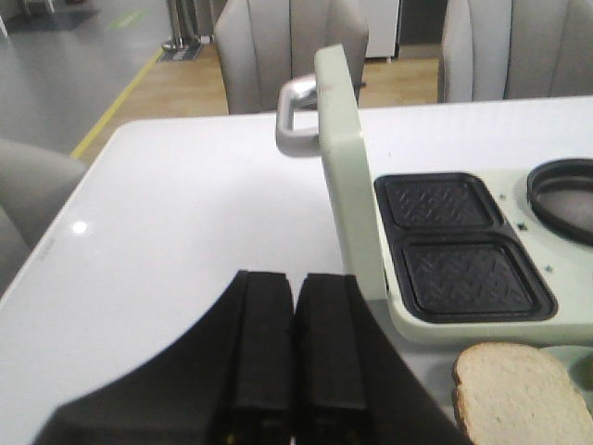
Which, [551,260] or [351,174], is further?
[551,260]

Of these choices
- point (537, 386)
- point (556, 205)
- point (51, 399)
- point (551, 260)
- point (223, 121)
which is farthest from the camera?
point (223, 121)

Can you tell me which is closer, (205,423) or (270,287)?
(205,423)

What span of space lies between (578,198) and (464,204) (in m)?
0.14

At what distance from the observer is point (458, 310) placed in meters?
0.42

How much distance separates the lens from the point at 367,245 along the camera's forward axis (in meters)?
0.35

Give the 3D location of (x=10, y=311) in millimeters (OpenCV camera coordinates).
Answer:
(-329, 126, 526)

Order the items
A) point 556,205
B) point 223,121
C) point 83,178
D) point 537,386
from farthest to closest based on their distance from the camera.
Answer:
point 223,121 > point 83,178 > point 556,205 > point 537,386

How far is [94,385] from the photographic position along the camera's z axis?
1.455 feet

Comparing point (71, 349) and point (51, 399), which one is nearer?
point (51, 399)

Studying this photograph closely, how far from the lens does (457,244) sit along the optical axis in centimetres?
49.8

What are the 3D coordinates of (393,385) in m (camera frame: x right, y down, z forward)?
(0.016, 0.031, 0.077)

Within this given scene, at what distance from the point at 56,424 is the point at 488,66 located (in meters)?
1.47

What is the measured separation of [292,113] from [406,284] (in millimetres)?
201

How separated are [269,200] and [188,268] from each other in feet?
0.56

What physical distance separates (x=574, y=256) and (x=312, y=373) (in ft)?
1.57

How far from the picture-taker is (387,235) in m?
0.51

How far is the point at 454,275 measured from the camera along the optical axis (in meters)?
0.46

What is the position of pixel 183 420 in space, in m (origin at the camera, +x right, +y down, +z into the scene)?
(-0.015, 0.030, 0.062)

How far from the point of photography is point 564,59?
1.30 m

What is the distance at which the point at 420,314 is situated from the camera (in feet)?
1.37

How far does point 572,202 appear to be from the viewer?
0.55 meters

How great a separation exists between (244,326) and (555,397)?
38.0 centimetres
